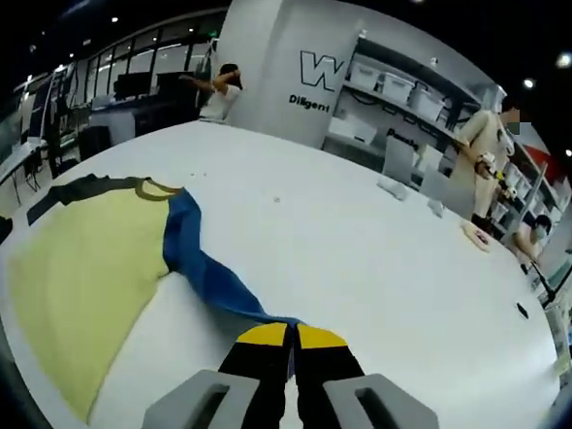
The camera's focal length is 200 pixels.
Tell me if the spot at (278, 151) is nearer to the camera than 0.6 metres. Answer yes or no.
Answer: no
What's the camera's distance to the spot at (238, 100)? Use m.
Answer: 2.05 metres
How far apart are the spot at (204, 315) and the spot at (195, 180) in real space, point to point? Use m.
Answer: 0.35 metres
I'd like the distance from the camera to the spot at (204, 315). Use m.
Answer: 0.21 metres
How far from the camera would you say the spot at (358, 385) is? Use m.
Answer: 0.05 metres
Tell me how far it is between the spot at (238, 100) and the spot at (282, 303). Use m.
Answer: 2.37 metres
